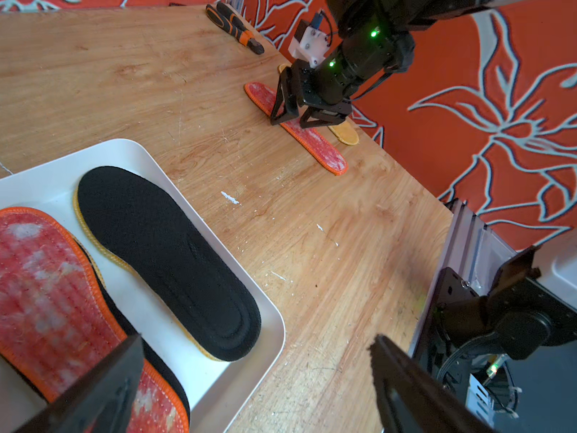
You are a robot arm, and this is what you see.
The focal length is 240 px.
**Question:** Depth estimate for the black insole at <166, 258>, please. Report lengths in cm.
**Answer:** 24.0 centimetres

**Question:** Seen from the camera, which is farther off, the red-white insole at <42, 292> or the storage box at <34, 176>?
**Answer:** The storage box

